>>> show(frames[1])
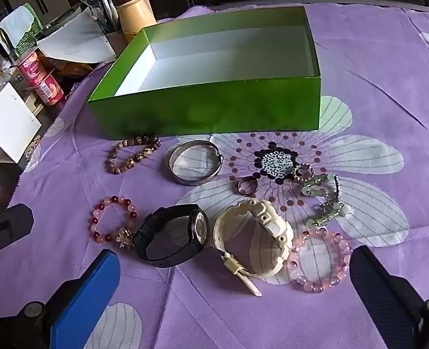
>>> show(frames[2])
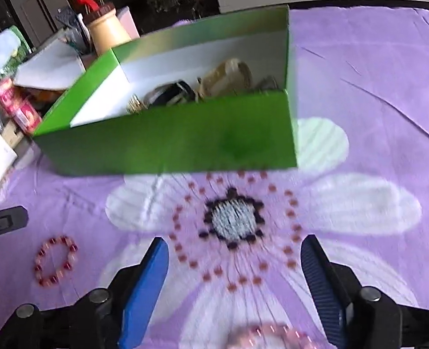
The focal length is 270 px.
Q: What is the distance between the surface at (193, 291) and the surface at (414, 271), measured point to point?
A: 14.7 centimeters.
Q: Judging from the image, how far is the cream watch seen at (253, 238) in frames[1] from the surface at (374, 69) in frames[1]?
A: 30.9 centimeters.
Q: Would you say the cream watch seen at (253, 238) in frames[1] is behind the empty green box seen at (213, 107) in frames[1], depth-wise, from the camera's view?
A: No.
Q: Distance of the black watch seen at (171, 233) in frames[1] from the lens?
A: 26.2 centimeters.
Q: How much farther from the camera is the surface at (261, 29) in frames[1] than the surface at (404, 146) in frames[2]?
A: 20.3 centimeters.
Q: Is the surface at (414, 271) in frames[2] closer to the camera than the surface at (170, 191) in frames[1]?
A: Yes.
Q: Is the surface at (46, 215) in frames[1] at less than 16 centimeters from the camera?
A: No.
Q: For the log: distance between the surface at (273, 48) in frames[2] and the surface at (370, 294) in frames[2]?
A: 33.4 centimeters.
